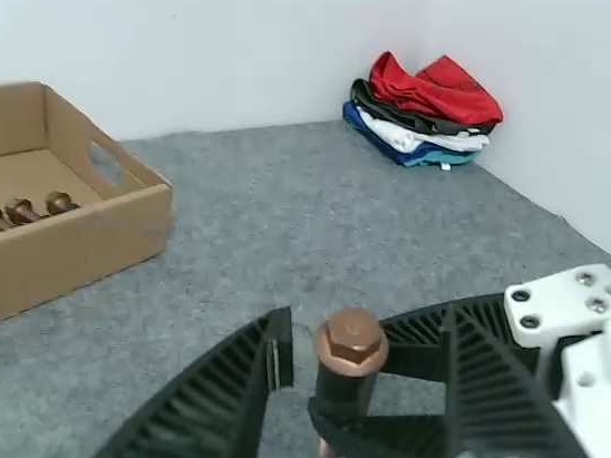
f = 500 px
Give the depth of the spot at pixel (x=410, y=226) relative to the camera. No need to be exact.
Answer:
57 cm
Which is at less depth: the spot at pixel (x=414, y=407) or the spot at pixel (x=514, y=227)?
Answer:
the spot at pixel (x=414, y=407)
Tell me how far into the scene the spot at pixel (x=564, y=90) sits, measured from the camera. No need to be exact.
Answer:
66 cm
Could you estimate how far the spot at pixel (x=375, y=72) is from the camera? No need to be exact.
Answer:
74 cm
